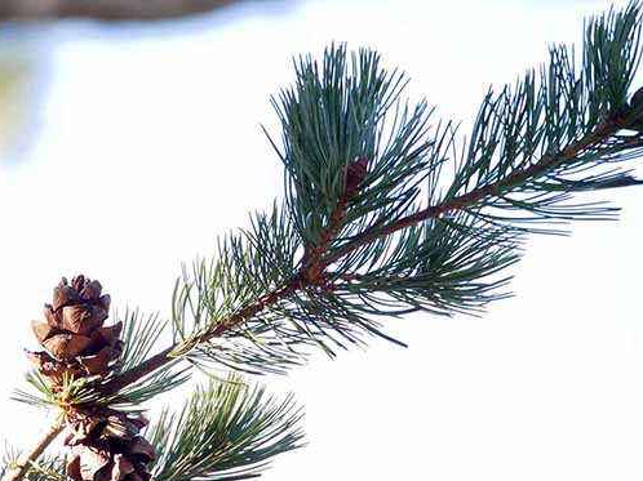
| the brown pine cone @ (76,333) z-depth | 40.5 inches |
| the tree limb @ (239,316) z-depth | 40.5 inches |
| the point at (358,232) z-depth | 39.3 inches |
